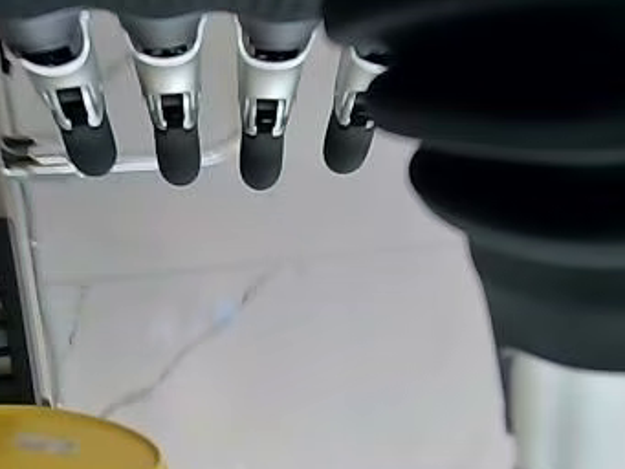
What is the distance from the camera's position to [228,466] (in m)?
0.711

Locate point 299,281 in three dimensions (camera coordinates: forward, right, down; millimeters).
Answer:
(749, -18, 62)

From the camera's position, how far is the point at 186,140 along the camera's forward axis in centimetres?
16.2

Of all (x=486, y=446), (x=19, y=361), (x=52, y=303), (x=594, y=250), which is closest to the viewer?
(x=594, y=250)

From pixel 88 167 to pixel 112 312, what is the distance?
56.6 centimetres

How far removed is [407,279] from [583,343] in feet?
2.412

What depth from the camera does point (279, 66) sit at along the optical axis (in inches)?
5.47

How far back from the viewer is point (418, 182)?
76mm

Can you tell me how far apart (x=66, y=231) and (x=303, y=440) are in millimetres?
405

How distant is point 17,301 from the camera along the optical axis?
50.2cm

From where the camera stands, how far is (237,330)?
2.366ft

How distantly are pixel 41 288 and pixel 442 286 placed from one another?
0.526 m

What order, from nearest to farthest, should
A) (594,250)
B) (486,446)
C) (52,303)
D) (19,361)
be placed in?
(594,250) → (19,361) → (52,303) → (486,446)

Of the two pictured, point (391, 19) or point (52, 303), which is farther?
point (52, 303)

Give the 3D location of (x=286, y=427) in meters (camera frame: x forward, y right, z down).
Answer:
(0.738, -0.035, 0.259)

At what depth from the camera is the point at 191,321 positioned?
2.307ft

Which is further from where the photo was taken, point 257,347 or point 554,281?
point 257,347

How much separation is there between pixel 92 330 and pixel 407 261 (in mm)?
424

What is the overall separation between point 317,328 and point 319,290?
0.052m

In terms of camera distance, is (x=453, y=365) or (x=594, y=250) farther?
(x=453, y=365)

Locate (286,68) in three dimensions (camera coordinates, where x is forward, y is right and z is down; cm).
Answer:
(14.1, -0.7, -3.8)

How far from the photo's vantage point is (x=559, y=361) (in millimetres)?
72

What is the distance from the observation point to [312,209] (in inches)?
29.79
